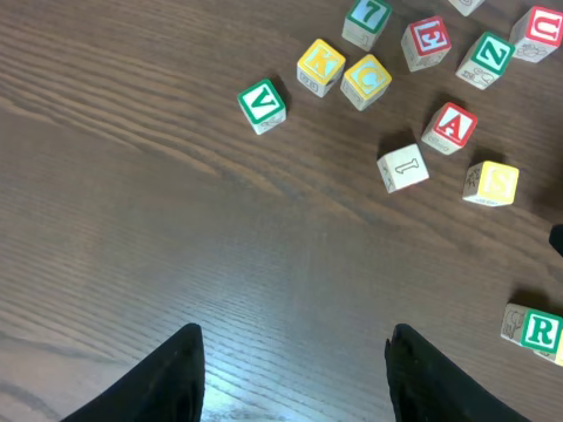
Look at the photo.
How far does the point at 178,355 sit from the point at 114,276? (Unit: centimetres) No need to be exact. Spell it out.
twenty-nine centimetres
Quick sanity check: the point at 34,291 more than 50 centimetres out from the camera? Answer yes or no.
no
How far from the camera would you say the point at 371,256 is? (Unit: centimetres) No need to be exact. Spell it out.
thirty-three centimetres
Check whether the point at 178,355 lies at a greater depth than the point at 63,129. Answer yes or no.
no
Measure the point at 299,122 to the point at 448,264, straight line. (Unit: centimetres) No need to be exact. Spell it out.
eighteen centimetres
Estimate how far from the lens the point at 448,264 is. (Unit: centimetres) No need to be exact. Spell it out.
thirty-three centimetres
How far back from the lens is the point at 299,122? (Unit: centimetres) No need to be exact. Spell it out.
thirty-four centimetres
How far are the point at 371,256 and the point at 34,291 from each other? (Unit: centimetres) No need to be exact. Spell it out.
thirty centimetres
